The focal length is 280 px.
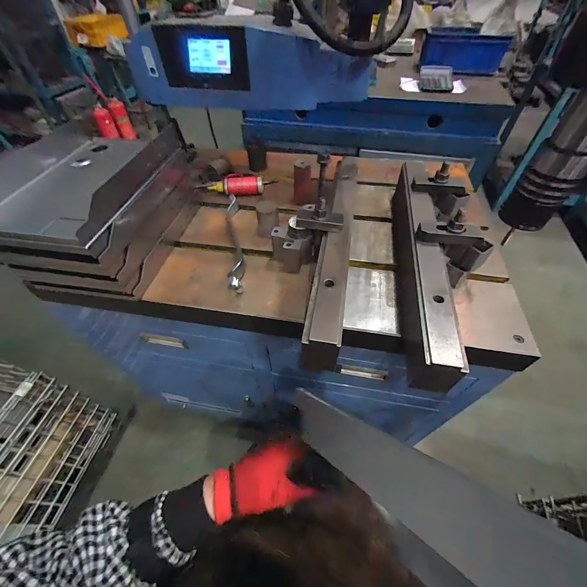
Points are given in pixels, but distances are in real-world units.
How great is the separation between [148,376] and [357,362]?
94.0cm

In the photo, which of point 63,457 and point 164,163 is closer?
point 164,163

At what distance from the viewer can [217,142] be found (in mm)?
948

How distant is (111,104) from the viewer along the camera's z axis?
2.184 metres

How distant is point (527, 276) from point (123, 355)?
6.606ft

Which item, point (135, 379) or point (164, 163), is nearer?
point (164, 163)

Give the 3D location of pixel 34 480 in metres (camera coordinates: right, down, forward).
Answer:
(-0.701, 0.505, 0.754)

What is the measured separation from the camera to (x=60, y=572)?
238 millimetres

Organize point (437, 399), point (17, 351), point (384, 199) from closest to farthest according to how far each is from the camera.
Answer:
point (437, 399) → point (384, 199) → point (17, 351)

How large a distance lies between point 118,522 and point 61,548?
0.156ft

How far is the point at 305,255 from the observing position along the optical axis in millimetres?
535

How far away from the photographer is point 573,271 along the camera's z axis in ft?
4.802

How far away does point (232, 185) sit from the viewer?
68.2 centimetres

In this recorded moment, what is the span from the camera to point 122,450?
109.0 cm

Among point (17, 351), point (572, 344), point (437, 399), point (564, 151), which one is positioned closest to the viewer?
point (564, 151)

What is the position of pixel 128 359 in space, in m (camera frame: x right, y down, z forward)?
(-0.618, 0.245, 1.042)

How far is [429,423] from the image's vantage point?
68.7 centimetres

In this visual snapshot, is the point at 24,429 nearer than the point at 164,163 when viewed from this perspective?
No

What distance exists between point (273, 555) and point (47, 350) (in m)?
0.899

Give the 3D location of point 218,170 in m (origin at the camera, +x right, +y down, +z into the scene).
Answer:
(-0.200, -0.330, 0.747)

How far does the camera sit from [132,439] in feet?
3.642

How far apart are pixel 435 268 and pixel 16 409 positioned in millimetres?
1003

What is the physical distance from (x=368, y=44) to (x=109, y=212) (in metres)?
0.537
